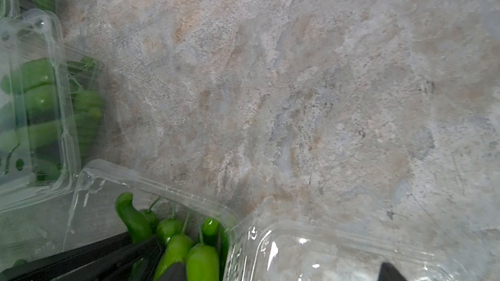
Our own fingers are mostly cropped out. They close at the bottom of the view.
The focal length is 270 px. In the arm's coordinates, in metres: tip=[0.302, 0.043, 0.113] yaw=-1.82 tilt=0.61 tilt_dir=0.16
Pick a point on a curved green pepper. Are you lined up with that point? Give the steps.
Curved green pepper: pixel (135, 221)
Going straight down, the gripper lands at: (326, 213)
Error right in the picture ≈ -0.141 m
Error up in the picture ≈ -0.009 m
Picture right, in the arm's axes = (cos(yaw), sin(yaw)) = (cos(-1.82), sin(-1.82)) = (-0.247, -0.969)
Picture up, in the arm's axes = (-sin(yaw), cos(yaw)) = (0.969, -0.247)
Move = error right · picture right + error up · picture up = -0.141 · (-0.247, -0.969) + (-0.009) · (0.969, -0.247) = (0.026, 0.139) m
Goal = tip + move = (0.302, 0.043) + (0.026, 0.139) = (0.328, 0.182) m
Length of the move = √(0.026² + 0.139²) = 0.141 m
Lined up (within 0.02 m)? 0.141 ≥ 0.02, so no
